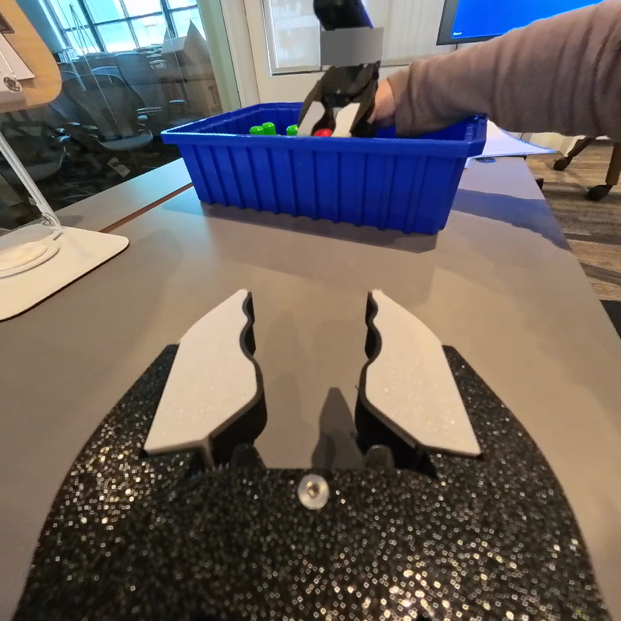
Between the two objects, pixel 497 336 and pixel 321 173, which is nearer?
pixel 497 336

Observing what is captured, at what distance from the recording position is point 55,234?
0.373 meters

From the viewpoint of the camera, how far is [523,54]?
0.893 ft

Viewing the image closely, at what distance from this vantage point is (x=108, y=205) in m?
0.464

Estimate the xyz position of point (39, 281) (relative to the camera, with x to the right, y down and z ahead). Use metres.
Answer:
(-0.309, -0.033, 0.298)

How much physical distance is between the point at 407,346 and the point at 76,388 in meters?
0.240

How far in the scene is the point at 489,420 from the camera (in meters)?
0.067

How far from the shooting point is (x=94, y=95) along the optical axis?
260.0cm

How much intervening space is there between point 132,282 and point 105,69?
4.016 metres

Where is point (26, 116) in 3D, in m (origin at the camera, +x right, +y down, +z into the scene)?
(-2.352, -1.600, 2.154)

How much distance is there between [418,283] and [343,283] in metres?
0.073

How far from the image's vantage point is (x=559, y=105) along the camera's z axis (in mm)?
276

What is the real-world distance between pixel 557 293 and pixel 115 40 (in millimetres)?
6217

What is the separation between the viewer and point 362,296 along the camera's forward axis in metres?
0.249

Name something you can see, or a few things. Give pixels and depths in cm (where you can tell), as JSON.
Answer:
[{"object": "blue bin", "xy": [322, 178], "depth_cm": 32.4}, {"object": "red block", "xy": [321, 132]}, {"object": "grey table", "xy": [235, 255], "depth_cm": 31.7}]

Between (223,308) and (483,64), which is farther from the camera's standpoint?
(483,64)

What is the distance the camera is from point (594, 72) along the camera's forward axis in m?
0.248

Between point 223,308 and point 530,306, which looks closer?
point 223,308
